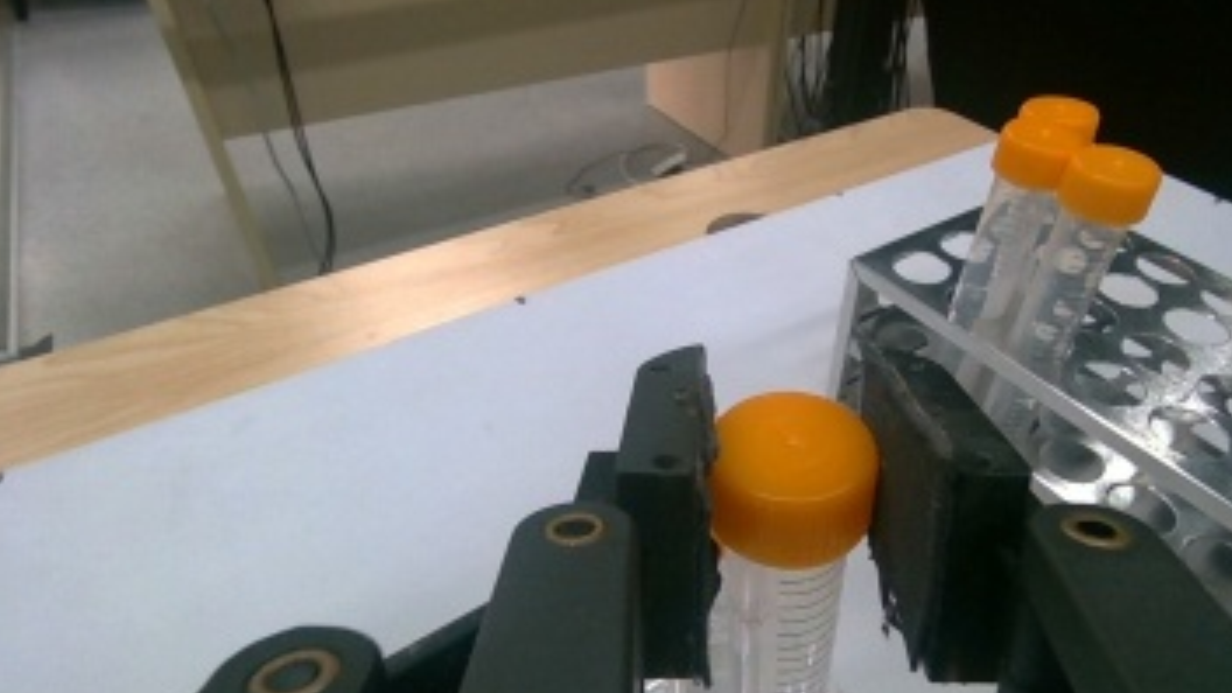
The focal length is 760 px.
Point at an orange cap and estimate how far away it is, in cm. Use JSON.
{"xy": [792, 481], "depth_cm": 9.0}
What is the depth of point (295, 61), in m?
1.253
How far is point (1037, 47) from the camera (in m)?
1.209
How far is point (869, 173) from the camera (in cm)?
51.2
